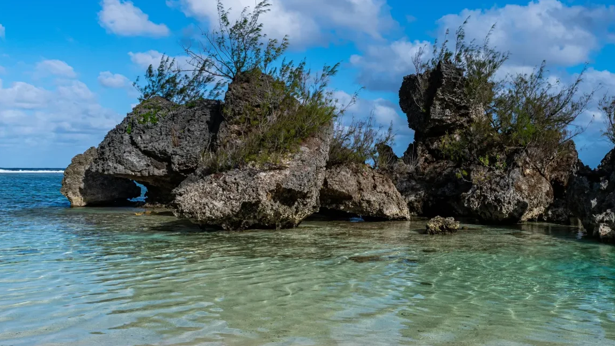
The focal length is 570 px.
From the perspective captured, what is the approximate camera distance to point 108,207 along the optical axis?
28.4 m

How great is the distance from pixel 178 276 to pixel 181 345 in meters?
4.22

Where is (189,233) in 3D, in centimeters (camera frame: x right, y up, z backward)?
(-347, -180, -1782)

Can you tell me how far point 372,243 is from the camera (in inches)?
601

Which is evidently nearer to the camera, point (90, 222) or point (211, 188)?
point (211, 188)

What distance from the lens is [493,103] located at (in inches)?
883

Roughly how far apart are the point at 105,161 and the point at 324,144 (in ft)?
31.5

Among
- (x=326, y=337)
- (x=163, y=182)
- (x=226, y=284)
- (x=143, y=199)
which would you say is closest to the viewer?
(x=326, y=337)

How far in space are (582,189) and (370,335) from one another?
13.7 meters

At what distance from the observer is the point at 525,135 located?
21.1 metres

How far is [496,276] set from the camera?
1063 centimetres

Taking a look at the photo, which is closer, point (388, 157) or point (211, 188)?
point (211, 188)

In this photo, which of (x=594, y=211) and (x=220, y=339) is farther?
(x=594, y=211)

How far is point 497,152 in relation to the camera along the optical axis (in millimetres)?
21503

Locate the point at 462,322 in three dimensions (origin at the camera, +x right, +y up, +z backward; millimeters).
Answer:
(2084, -2009, -7453)

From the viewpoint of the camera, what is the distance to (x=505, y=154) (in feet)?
69.8

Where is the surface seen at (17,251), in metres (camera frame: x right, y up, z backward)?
(-6.59, -1.80, -14.27)

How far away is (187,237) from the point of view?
16.8 metres

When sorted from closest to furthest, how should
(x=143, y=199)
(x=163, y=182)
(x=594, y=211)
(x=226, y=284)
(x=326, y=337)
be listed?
(x=326, y=337) → (x=226, y=284) → (x=594, y=211) → (x=163, y=182) → (x=143, y=199)

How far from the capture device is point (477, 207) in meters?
20.4

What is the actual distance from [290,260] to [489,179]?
10838mm

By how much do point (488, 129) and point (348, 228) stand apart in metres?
7.54

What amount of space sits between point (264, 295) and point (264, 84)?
12.6 meters
